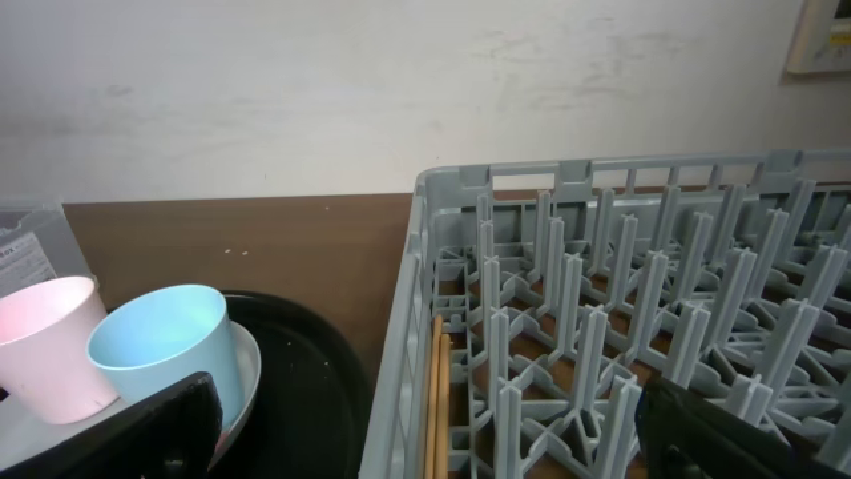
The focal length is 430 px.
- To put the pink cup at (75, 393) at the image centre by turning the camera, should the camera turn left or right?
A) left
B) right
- A)
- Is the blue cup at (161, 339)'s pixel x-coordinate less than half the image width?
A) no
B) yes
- B)
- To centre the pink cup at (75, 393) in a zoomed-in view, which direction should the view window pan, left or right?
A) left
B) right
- A)
